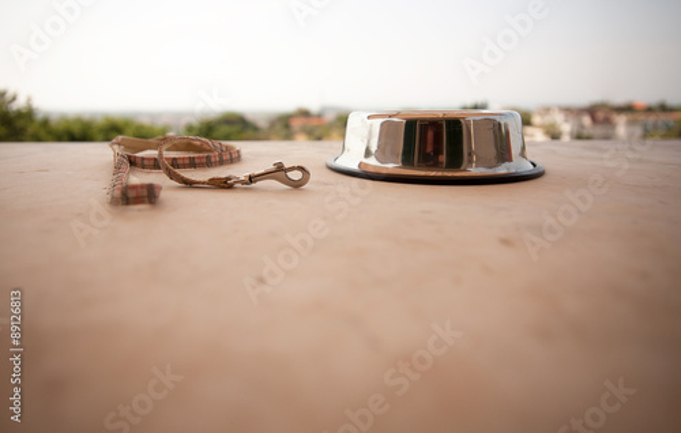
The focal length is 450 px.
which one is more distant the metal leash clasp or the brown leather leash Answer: Looks like the brown leather leash.
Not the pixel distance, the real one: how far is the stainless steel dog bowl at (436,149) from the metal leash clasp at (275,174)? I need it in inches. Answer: 6.1 in or so.
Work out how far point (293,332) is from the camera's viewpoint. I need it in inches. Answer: Depth: 8.6 in.
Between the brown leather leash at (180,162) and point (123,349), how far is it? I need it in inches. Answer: The distance is about 13.7 in.
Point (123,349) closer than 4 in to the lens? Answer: No.
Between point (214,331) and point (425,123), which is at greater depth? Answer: Point (425,123) is the farther one.
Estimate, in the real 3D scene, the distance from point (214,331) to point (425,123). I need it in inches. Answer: The distance is about 11.7 in.
